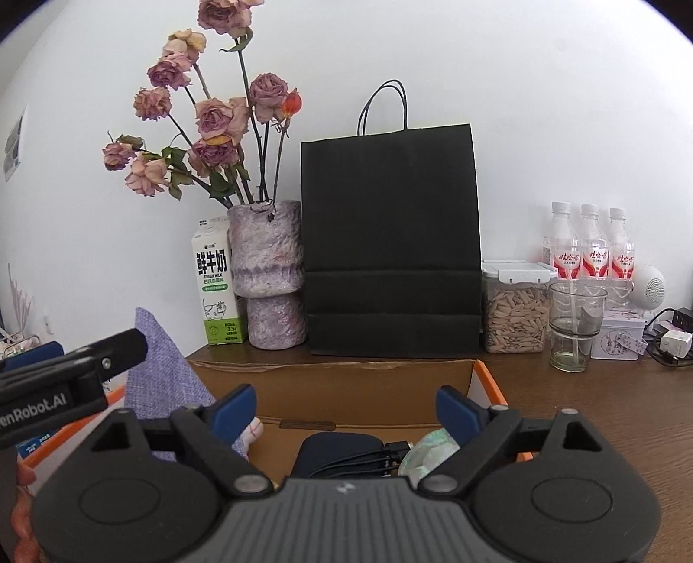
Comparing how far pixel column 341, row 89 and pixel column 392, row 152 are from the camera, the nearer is pixel column 392, row 152.
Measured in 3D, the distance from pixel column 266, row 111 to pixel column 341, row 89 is 200 millimeters.
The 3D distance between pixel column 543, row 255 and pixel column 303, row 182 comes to 409 millimeters.
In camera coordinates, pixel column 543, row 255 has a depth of 469 millimeters.
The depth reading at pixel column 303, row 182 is 445 millimeters.
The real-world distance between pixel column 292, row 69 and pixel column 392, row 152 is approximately 310 millimeters.
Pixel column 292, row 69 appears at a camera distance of 485 millimeters.
